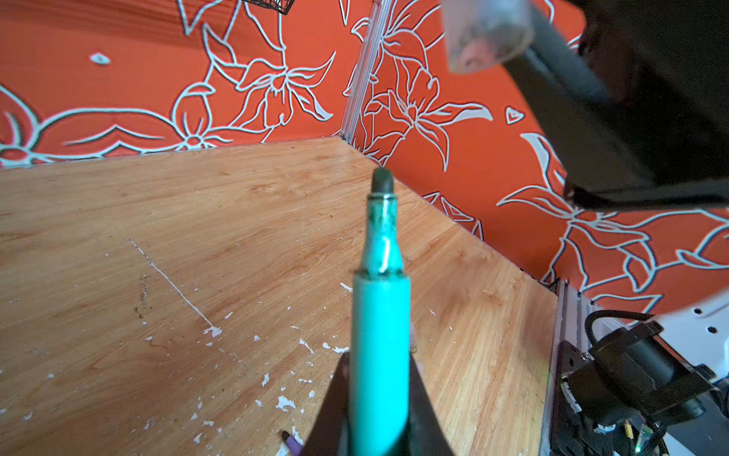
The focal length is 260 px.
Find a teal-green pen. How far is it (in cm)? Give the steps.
Location: (381, 290)
Edge pixels: (352, 311), (409, 312)
Size in the image = sqrt((409 - 352)^2 + (312 - 311)^2) = 57 px
Physical size: about 1.4 cm
Distance = focal length * physical size / size in the image = 260 * 1.4 / 57 = 6.4 cm
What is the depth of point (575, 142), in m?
0.070
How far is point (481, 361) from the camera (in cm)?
36.9
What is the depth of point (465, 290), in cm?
47.0
